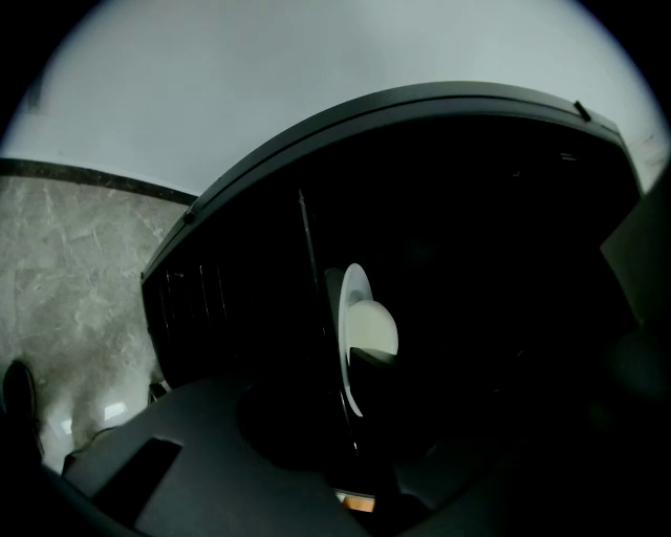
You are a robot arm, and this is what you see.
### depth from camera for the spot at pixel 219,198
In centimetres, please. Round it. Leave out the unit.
10

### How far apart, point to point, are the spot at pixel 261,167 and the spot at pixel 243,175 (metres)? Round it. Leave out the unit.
0.02

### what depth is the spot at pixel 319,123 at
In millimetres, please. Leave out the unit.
76

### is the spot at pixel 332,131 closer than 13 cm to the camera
yes

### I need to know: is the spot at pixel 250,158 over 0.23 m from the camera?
no

